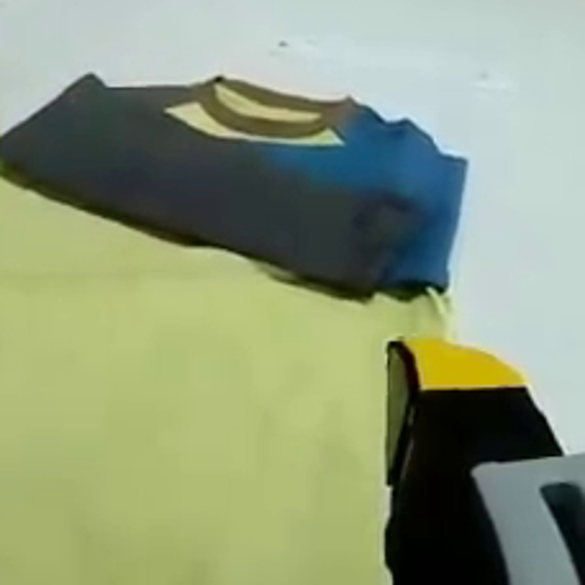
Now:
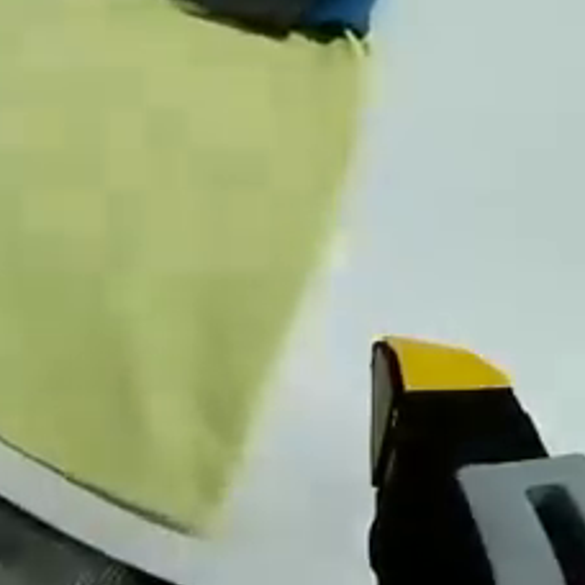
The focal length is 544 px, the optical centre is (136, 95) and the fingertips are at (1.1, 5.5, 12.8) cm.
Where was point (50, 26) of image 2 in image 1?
[129, 289]
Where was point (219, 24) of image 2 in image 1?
[304, 289]
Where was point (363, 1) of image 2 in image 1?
[439, 252]
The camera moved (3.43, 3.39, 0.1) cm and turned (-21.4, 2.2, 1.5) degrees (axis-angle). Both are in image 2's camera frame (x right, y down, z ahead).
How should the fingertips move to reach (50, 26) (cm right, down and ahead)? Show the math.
Same point in image 1: (129, 289)
Lens distortion: small
Corrected for the turn = (129, 289) rotated by (21.4, -2.2, -1.5) degrees = (111, 79)
Shift in x = 111 − 50 = 61 px
Pixels from centre = 111 − 136 = -25 px
Depth = (focal length × move right − pixels from centre × move ahead) / shift = (544 × 3.43 − (-25) × 0.1) / 61 = (1865.92 − (-2.5)) / 61 = 1868.42 / 61 = 30.6 cm
Right of the camera = (x − centre x) × depth / focal length = (50 − 136) × 30.6 / 544 = -4.8 cm
Down from the camera = (y − centre y) × depth / focal length = (26 − 95) × 30.6 / 544 = -3.9 cm
From the fingertips = (right, down, depth) − fingertips = (-4.8, -3.9, 30.6) − (1.1, 5.5, 12.8) = (-5.9, -9.4, 17.8) cm
Between the fingers? no
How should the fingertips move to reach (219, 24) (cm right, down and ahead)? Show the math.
Same point in image 1: (304, 289)
Lens distortion: too large to triangulate
Depth ≈ 29.0 cm
Right of the camera = (x − centre x) × depth / focal length = (219 − 136) × 29.0 / 544 = 4.4 cm
Down from the camera = (y − centre y) × depth / focal length = (24 − 95) × 29.0 / 544 = -3.8 cm
From the fingertips = (right, down, depth) − fingertips = (4.4, -3.8, 29.0) − (1.1, 5.5, 12.8) = (3.3, -9.3, 16.2) cm
Between the fingers? no
